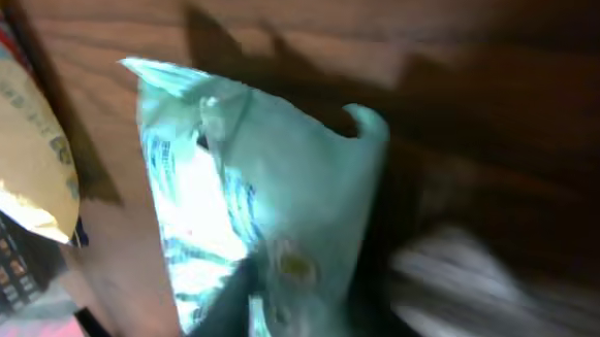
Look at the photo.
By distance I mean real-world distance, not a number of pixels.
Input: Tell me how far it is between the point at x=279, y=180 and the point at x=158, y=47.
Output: The distance is about 7.8 centimeters.
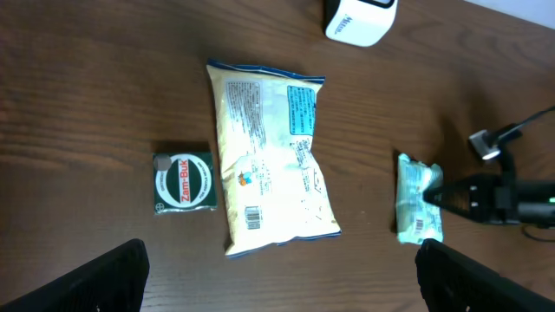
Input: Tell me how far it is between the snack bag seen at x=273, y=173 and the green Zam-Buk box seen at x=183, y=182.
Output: The distance is about 9.5 centimeters.
